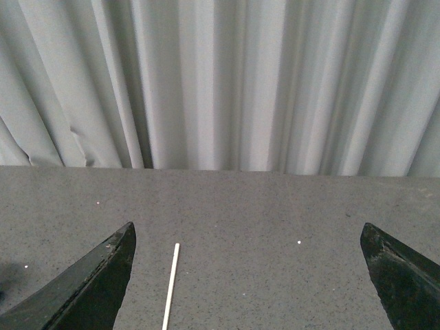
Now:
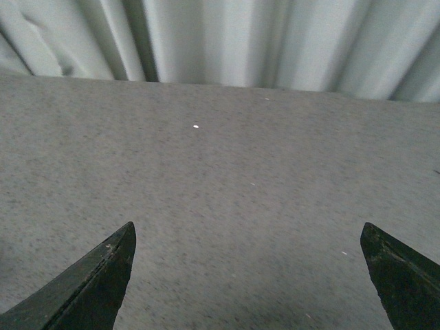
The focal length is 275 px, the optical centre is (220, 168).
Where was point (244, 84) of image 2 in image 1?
[214, 168]
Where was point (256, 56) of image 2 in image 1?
[220, 149]
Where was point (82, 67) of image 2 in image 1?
[100, 160]
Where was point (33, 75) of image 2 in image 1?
[65, 166]
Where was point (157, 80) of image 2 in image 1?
[152, 167]
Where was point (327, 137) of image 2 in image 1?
[270, 197]
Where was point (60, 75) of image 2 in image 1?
[84, 165]
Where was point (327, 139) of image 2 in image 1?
[270, 199]
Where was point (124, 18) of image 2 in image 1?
[134, 128]
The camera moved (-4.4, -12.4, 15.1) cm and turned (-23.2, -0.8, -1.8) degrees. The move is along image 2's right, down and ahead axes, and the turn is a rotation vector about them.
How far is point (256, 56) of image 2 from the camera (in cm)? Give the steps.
Match in image 1: (220, 149)
Lens distortion: small
Corrected for the turn = (220, 149) rotated by (23.2, 0.8, 1.8) degrees = (227, 27)
Disparity in x = 227 - 256 = -29 px
Pixels from centre = 227 - 220 = 7 px
Depth = (focal length · move right - pixels from centre · move ahead) / disparity = (275 · (-4.4) - 7 · 15.1) / (-29) = (-1210 - 105.7) / (-29) = -1315.7 / (-29) = 45.4 cm
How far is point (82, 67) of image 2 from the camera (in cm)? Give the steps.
Match in image 1: (100, 160)
Lens distortion: small
Corrected for the turn = (100, 160) rotated by (23.2, 0.8, 1.8) degrees = (95, 37)
Disparity in y = 37 - 67 = -30 px
Pixels from centre = 37 - 168 = -131 px
Depth = (focal length · move down - pixels from centre · move ahead) / disparity = (275 · (-12.4) - (-131) · 15.1) / (-30) = (-3410 - (-1978.1)) / (-30) = -1431.9 / (-30) = 47.7 cm
